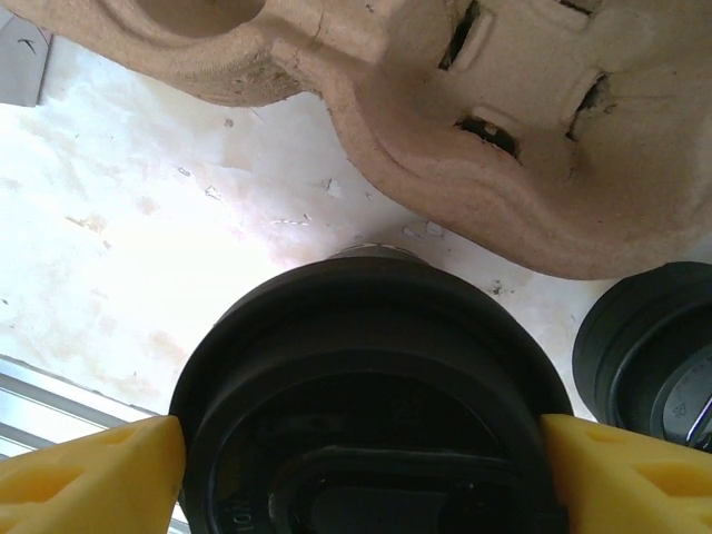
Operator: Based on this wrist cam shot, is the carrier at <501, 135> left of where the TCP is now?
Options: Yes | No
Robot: No
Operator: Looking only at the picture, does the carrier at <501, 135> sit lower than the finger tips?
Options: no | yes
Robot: no
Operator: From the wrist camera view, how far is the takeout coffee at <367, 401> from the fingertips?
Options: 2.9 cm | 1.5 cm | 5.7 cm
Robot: 1.5 cm
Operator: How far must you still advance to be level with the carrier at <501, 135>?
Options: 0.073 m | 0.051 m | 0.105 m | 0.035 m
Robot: 0.073 m
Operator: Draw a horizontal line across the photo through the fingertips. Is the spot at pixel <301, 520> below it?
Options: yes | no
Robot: yes
